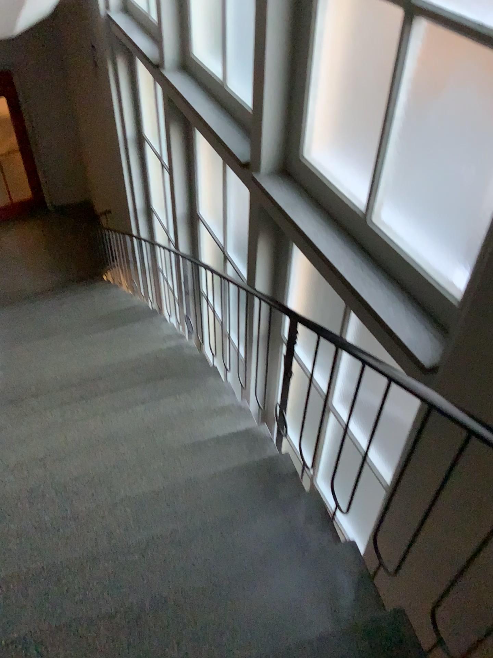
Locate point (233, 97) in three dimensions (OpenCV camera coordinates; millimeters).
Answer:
(-76, -1453, 3529)

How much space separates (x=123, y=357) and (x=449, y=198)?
11.1 ft

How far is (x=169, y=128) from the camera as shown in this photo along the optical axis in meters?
4.44

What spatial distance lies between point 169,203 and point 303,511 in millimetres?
3254

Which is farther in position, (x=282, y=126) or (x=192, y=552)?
(x=282, y=126)

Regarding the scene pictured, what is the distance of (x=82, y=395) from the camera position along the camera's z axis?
3.96 meters

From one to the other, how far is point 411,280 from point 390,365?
1.18ft

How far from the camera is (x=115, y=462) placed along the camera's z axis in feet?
9.60

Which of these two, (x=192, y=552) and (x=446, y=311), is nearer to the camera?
(x=446, y=311)

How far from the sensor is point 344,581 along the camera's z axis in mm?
1918

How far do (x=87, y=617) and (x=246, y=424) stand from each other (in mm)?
1515

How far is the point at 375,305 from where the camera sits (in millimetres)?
2225

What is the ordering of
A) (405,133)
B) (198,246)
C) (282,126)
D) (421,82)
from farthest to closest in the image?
1. (198,246)
2. (282,126)
3. (405,133)
4. (421,82)

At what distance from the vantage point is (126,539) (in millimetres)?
2262

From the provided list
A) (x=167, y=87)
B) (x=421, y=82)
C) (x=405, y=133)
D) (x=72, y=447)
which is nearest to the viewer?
(x=421, y=82)

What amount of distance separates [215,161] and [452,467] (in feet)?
11.5

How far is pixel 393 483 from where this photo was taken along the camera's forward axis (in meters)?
2.21

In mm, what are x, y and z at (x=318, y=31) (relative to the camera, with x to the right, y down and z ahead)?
(333, -1328, 2484)

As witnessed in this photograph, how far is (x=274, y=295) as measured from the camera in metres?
3.38

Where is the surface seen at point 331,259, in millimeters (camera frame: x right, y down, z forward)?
(388, -282, 2463)

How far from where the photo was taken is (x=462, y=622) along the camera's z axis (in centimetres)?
203

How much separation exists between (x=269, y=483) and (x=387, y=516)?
565 millimetres

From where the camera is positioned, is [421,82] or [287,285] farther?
[287,285]
